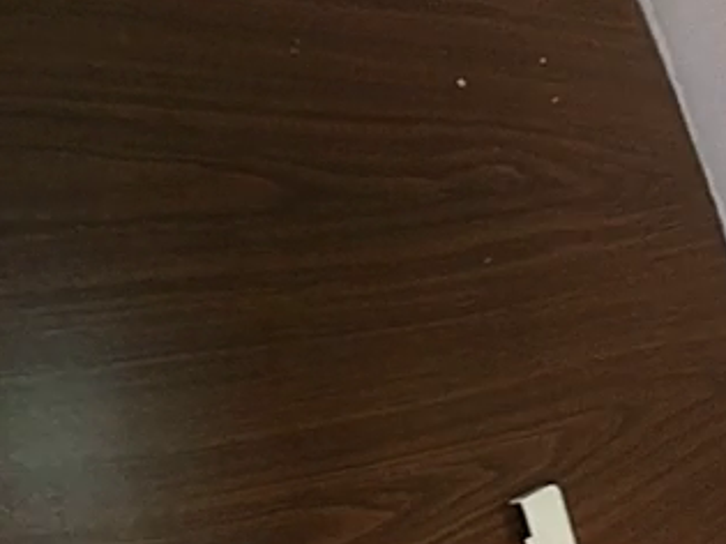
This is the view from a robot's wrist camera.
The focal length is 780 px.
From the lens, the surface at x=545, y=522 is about 17.4 in away.
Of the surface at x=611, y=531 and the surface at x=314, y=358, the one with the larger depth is the surface at x=611, y=531.
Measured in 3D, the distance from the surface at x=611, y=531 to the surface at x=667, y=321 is 7.3 in.
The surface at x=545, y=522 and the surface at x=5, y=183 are 13.9 in apart.
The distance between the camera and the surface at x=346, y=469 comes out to 15.4 in.
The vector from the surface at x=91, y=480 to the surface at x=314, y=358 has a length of 5.3 in.
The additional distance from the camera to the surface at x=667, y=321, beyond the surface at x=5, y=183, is 9.6 in.
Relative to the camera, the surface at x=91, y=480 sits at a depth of 12.6 in.
